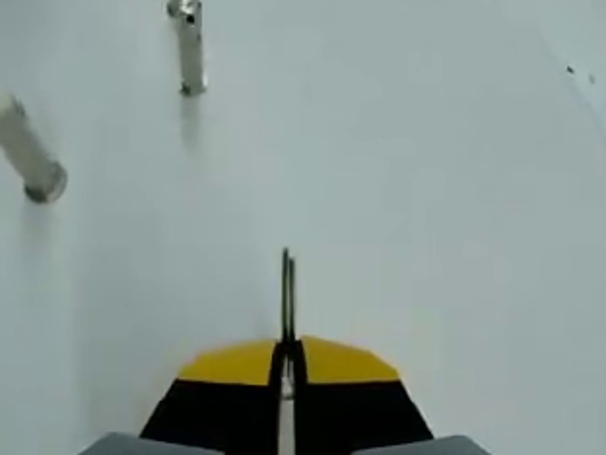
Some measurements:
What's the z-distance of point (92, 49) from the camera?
It's 23.5 cm away.

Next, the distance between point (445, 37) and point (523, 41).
Looks like 10.1 cm.

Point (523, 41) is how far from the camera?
Approximately 32.8 cm.

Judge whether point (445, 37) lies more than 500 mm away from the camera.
no

